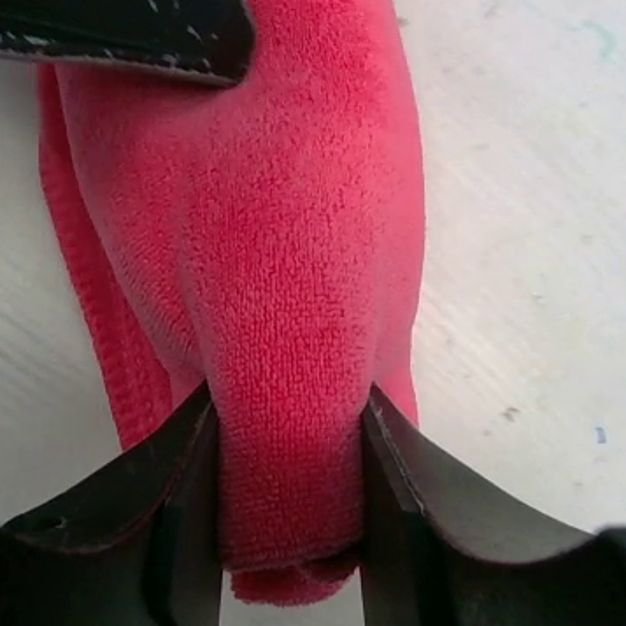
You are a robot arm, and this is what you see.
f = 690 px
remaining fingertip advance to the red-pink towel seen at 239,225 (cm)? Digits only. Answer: 1
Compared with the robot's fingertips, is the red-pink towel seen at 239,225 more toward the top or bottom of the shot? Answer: top
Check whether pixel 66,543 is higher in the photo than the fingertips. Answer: no
